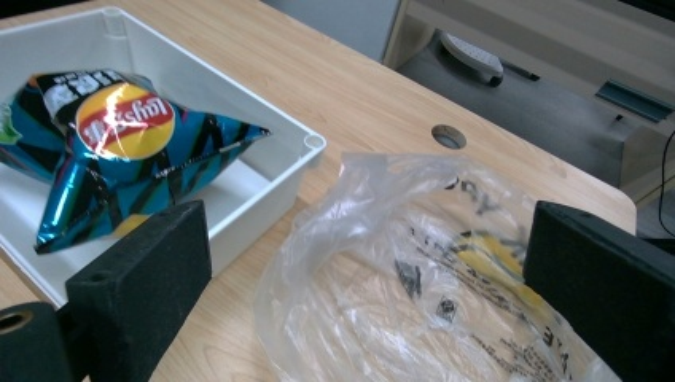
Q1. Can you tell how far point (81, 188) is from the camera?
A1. 0.21m

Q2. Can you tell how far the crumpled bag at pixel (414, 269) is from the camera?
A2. 0.32m

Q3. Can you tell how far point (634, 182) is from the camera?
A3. 1.36m

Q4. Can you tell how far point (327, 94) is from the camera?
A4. 0.48m

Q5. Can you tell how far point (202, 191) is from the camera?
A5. 0.33m

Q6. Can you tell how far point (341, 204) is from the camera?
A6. 0.25m

